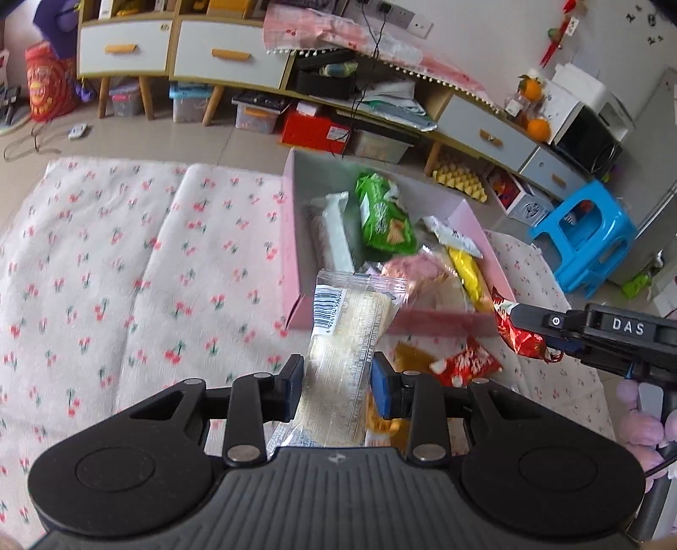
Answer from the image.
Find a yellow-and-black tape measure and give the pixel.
I can't find the yellow-and-black tape measure in this picture.
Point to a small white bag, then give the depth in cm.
(455, 237), 35 centimeters
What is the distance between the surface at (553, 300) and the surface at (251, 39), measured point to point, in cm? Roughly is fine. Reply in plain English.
Roughly 99 centimeters.
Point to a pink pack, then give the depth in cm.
(417, 271), 26 centimeters
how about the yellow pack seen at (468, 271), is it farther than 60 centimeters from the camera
nope
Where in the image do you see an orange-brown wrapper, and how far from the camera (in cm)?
(408, 356), 27 centimeters
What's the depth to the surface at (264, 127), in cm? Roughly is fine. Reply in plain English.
I'd say 98 centimeters.
